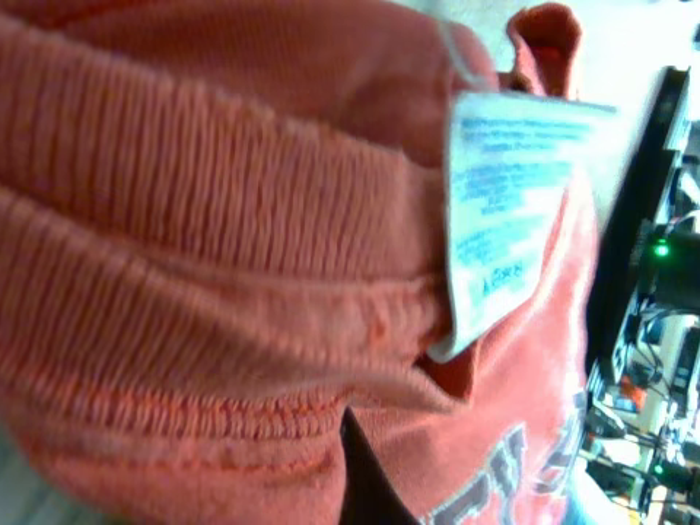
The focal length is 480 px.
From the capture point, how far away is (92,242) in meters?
0.071

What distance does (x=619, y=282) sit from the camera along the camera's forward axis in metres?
0.390

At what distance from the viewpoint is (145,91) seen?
0.073 metres

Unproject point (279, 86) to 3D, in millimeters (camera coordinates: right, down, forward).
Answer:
(-16, -38, 102)

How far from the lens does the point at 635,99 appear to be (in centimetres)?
39.9

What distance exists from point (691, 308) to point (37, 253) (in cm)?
45.3

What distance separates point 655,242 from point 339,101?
1.229 feet

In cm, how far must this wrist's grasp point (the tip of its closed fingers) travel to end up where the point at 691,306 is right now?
40.5

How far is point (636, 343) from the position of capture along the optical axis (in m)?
0.404

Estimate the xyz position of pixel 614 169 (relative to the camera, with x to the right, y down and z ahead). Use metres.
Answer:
(0.207, -0.073, 0.389)

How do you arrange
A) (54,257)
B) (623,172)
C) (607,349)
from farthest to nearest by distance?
1. (623,172)
2. (607,349)
3. (54,257)

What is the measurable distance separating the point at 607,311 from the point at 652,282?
0.047 m

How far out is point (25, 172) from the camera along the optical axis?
2.68 inches

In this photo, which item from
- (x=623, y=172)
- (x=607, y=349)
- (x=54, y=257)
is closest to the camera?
(x=54, y=257)

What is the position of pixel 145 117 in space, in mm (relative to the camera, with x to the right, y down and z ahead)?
(-33, -23, 73)

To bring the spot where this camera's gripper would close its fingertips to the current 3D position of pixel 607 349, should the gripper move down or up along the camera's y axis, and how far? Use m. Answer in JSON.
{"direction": "down", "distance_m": 0.032}

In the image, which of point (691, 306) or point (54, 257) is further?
point (691, 306)

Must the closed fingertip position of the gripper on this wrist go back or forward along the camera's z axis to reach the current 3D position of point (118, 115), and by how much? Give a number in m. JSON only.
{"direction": "back", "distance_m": 0.024}

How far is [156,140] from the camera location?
74 mm

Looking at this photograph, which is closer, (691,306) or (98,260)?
(98,260)

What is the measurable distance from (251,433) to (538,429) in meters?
0.236

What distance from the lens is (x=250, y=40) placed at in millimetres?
96

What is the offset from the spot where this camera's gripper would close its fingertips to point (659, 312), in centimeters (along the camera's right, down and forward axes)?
(26.6, 0.8, 31.9)

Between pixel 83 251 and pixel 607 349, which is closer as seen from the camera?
pixel 83 251

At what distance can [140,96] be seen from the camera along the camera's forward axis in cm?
7.2
